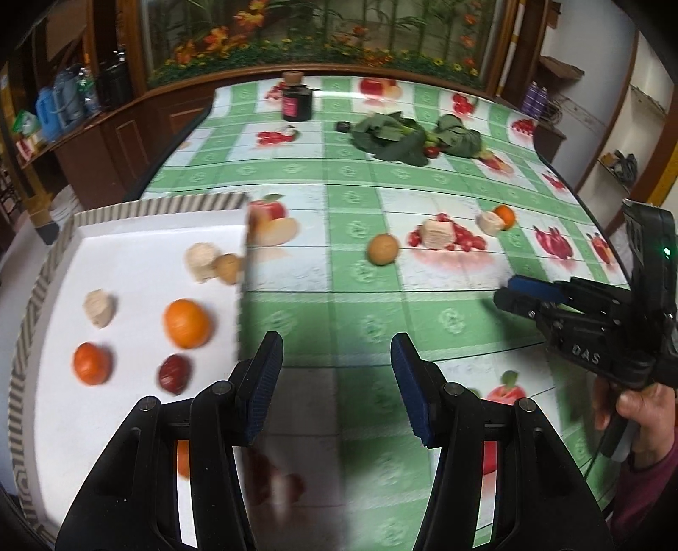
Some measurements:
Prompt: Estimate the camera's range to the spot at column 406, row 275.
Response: 21.8 centimetres

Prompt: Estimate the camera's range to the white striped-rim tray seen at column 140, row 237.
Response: 20.7 centimetres

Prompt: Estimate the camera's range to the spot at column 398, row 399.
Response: 15.6 centimetres

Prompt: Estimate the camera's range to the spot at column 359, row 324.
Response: 19.0 centimetres

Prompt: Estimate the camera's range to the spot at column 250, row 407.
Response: 7.1 centimetres

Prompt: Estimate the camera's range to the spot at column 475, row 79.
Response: 95.2 centimetres

